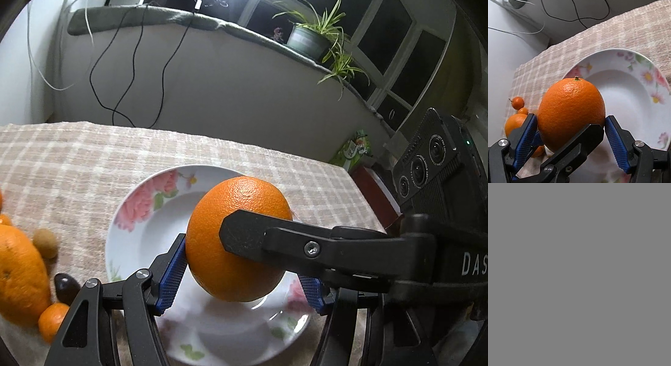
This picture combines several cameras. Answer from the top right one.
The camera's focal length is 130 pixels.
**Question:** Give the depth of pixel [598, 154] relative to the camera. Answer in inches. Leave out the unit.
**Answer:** 5.9

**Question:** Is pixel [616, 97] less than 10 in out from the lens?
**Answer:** Yes

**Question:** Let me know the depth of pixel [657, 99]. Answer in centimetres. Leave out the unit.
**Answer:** 11.2

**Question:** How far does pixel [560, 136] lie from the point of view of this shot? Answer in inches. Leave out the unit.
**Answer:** 3.8

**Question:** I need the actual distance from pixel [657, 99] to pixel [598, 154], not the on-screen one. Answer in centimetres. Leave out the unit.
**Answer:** 9.4

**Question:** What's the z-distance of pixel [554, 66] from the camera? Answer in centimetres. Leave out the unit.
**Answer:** 30.2

